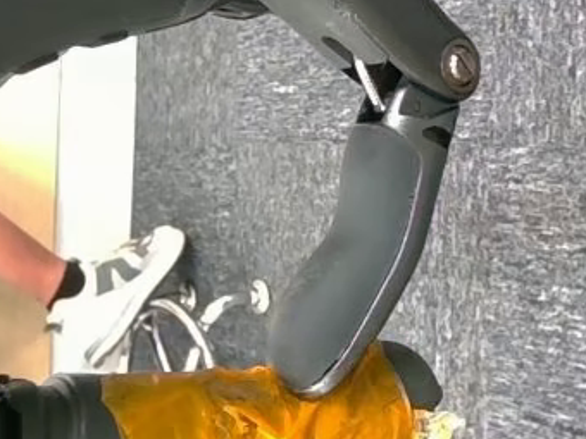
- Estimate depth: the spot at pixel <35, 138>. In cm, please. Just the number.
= 141.5
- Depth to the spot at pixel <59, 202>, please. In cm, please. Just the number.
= 143.9
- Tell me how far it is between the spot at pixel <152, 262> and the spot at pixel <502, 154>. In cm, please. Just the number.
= 63.3
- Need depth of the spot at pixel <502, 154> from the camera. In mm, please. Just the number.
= 704
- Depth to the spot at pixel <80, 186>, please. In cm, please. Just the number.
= 142.3
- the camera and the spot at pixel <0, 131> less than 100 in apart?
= yes
